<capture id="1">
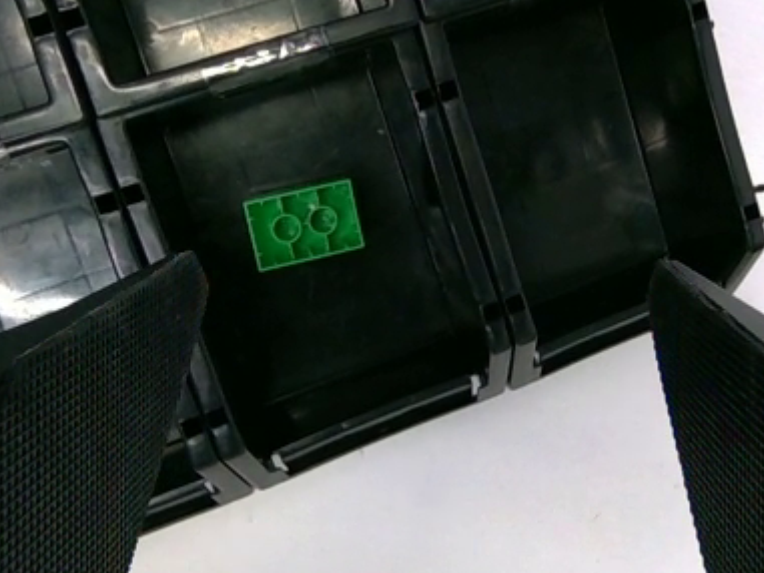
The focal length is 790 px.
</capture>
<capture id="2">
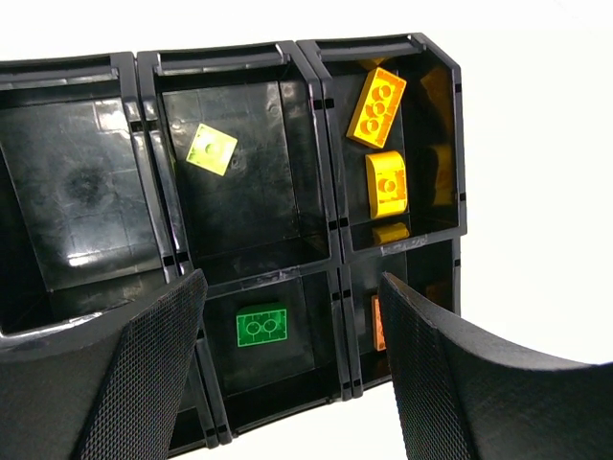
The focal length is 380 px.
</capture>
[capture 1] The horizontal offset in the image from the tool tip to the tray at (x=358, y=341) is 0.042 m left.
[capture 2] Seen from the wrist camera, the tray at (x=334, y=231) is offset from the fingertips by 0.027 m right.
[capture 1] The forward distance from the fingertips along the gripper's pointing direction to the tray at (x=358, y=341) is 0.097 m.
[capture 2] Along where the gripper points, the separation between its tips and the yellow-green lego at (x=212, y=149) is 0.161 m.
